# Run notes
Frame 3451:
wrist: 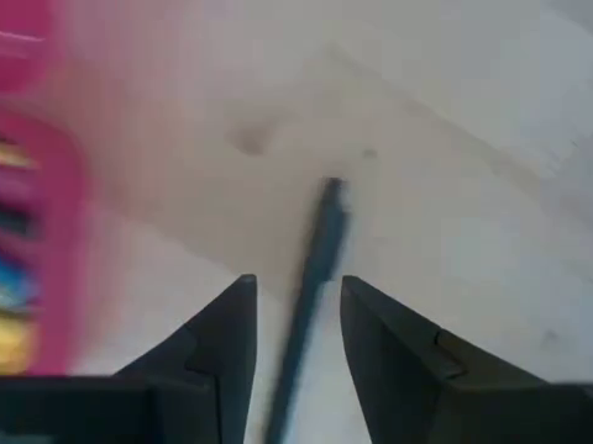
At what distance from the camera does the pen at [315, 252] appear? roughly 16.5 cm
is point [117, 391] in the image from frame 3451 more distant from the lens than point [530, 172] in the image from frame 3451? no
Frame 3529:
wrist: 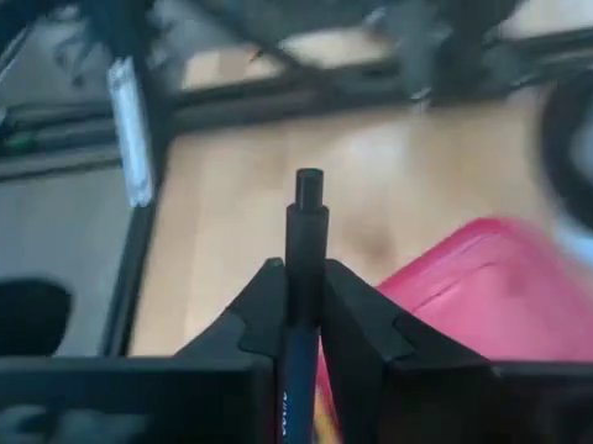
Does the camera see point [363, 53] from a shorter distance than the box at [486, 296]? no
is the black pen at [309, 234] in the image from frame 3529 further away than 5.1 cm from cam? yes
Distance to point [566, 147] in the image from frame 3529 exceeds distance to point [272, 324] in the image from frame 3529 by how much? roughly 21.1 cm
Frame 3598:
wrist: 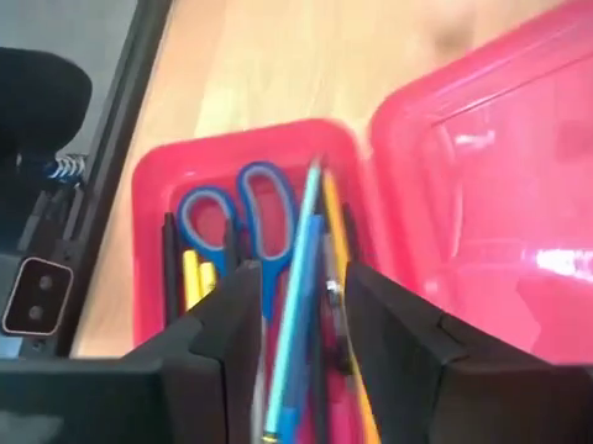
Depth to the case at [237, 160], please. roughly 26.3 cm
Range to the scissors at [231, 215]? roughly 24.8 cm
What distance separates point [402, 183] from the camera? roughly 25.6 cm
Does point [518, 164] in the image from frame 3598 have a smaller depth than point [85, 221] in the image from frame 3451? no
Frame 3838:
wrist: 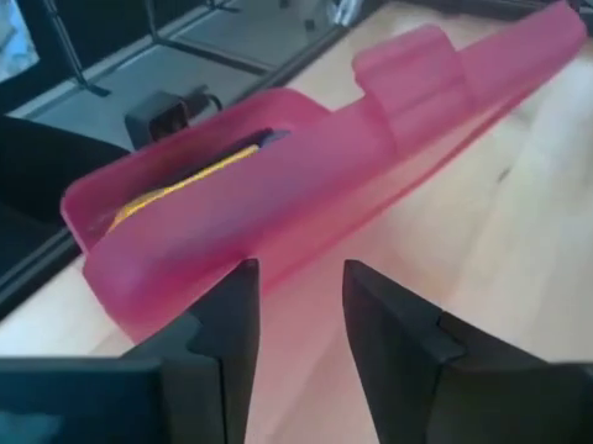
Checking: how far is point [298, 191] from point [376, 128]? roughly 3.5 cm
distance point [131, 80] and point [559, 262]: roughly 200.6 cm
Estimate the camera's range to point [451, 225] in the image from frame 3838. roughly 30.1 cm
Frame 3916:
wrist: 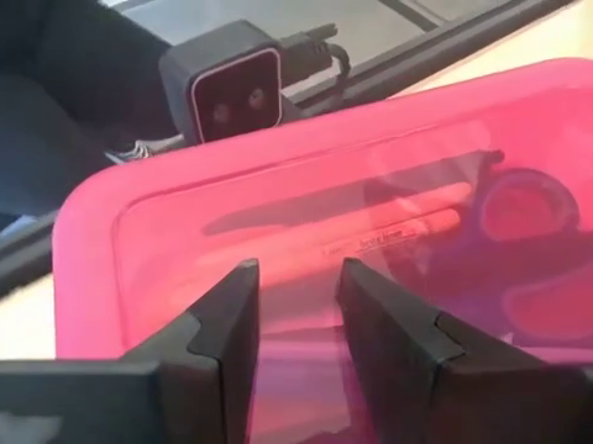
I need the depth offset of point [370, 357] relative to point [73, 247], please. roughly -2.1 cm
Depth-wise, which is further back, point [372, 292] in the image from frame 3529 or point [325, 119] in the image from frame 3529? point [325, 119] in the image from frame 3529
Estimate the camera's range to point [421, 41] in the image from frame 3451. roughly 14.3 cm
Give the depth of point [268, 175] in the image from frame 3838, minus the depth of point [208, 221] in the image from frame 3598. -13.5 cm
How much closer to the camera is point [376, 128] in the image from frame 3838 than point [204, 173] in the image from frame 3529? 30.1 cm
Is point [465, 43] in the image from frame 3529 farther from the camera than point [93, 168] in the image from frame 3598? yes
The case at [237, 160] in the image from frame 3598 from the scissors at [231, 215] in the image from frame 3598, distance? roughly 3.9 cm
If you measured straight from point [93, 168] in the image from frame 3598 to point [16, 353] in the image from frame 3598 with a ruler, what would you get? roughly 12.5 cm
